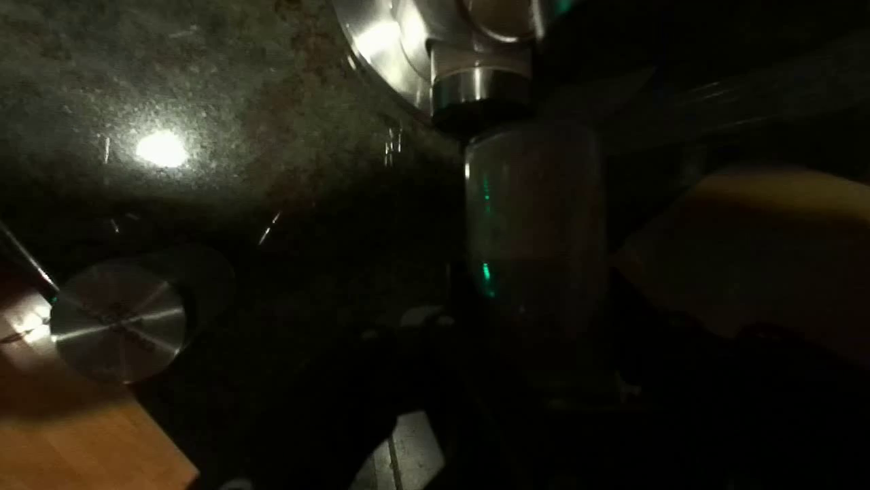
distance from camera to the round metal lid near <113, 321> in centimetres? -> 18 cm
